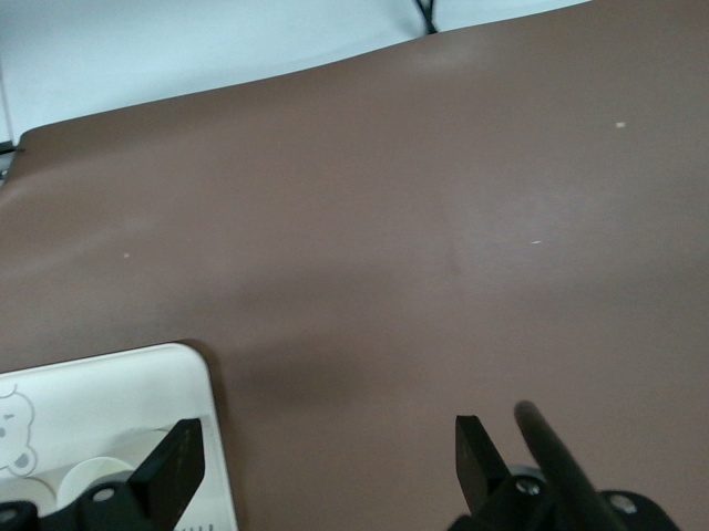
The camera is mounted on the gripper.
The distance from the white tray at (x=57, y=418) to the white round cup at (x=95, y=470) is 63 millimeters.
